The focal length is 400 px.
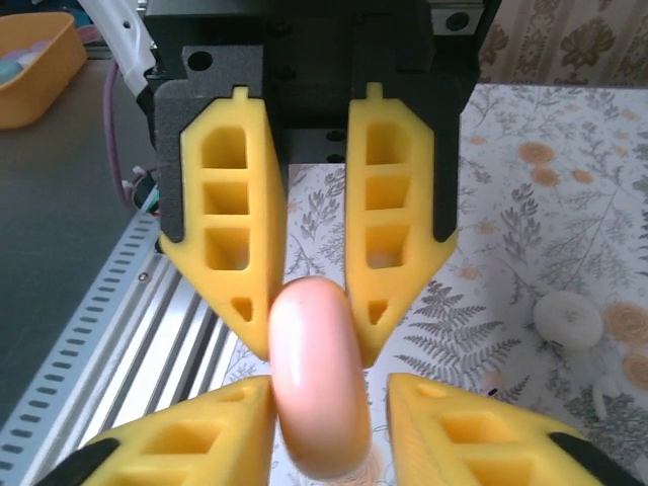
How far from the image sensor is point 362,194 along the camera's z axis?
0.092 metres

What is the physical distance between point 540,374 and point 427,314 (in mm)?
95

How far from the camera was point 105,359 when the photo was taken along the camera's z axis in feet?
1.113

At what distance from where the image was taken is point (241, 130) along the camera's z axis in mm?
93

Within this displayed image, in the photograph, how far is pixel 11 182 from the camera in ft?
1.641

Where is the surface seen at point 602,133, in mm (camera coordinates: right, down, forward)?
(329, -131, 466)

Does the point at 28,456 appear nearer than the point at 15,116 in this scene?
Yes

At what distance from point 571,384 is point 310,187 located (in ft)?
1.005

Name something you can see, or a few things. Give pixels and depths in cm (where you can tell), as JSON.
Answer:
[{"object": "case", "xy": [316, 415], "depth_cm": 7.8}, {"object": "yellow tub", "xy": [30, 61]}, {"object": "pale round earbud", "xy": [567, 317], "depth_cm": 30.6}]

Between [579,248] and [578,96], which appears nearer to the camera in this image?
[579,248]

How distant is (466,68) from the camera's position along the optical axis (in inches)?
4.66

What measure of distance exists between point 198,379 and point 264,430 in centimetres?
26.9

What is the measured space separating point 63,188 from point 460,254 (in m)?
0.473

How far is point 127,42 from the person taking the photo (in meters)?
0.311

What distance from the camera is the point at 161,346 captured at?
34.5 cm

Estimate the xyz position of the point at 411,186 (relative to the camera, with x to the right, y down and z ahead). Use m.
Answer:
(0.020, -0.013, 0.092)

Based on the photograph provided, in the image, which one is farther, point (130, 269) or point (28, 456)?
point (130, 269)

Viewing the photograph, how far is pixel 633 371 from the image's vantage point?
297mm
